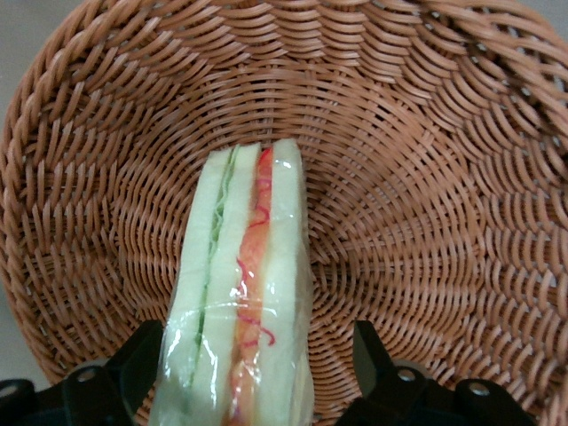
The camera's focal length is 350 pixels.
Which direction in the image, down or up, should the basket at x=426, y=177 be moved toward the sandwich at x=253, y=293? down
Which way should the gripper move sideways to get away from the basket at x=426, y=177, left or right? left
Answer right or left: where is the basket at x=426, y=177 relative to the sandwich at x=253, y=293 in the photo? right
